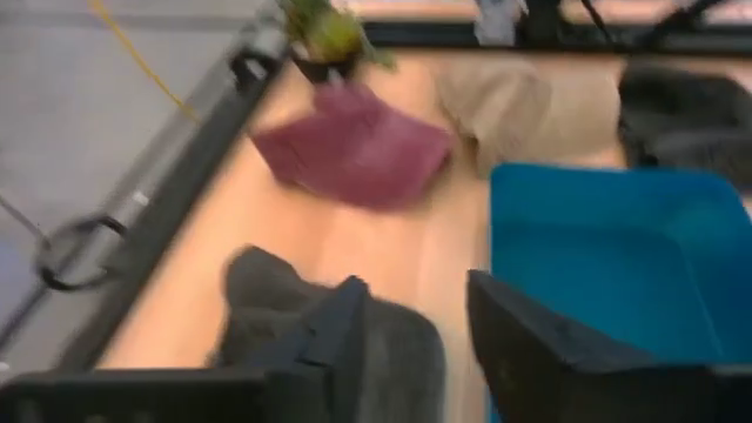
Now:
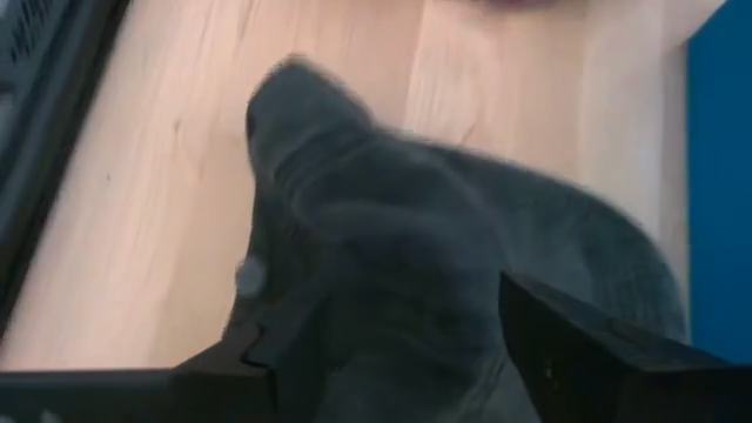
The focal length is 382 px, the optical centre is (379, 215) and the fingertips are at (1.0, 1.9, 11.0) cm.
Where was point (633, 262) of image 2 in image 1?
[417, 343]
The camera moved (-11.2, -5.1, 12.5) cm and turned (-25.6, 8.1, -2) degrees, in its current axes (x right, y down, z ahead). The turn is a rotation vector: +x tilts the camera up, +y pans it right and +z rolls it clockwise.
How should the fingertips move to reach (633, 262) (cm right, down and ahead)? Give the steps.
In image 1: (417, 343)
Lens distortion: small
With the camera's turn undone = (417, 343) rotated by (25.6, -8.1, 2) degrees = (360, 167)
Parallax in x = 360 − 633 = -273 px
Pixels from centre = 360 − 379 = -19 px
Depth = (focal length × move right − pixels from centre × move ahead) / parallax = (382 × (-11.2) − (-19) × 12.5) / (-273) = (-4278.4 − (-237.5)) / (-273) = -4040.9 / (-273) = 14.8 cm
Right of the camera ≈ 10.0 cm
Down from the camera ≈ 1.8 cm
From the fingertips = (right, down, depth) − fingertips = (10.0, 1.8, 14.8) − (1.0, 1.9, 11.0) = (9.0, -0.1, 3.8) cm
If I closed now, would that point be between the fingertips? no
